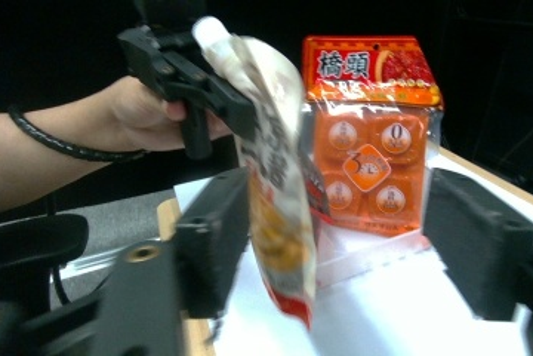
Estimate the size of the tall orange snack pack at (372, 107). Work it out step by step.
Actual size ≈ 25.5 cm
Endpoints: (372, 37), (372, 232)
Apparent size = 232 - 37 = 195 px
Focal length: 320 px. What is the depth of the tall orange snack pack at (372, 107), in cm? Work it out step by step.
Distance = focal length * actual size / apparent size = 320 * 25.5 / 195 = 41.8 cm
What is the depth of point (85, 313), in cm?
6.4
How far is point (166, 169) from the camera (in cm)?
143.3
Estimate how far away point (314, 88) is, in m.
0.434
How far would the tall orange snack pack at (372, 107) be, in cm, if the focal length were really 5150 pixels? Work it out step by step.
Distance = focal length * actual size / apparent size = 5150 * 25.5 / 195 = 673.5 cm
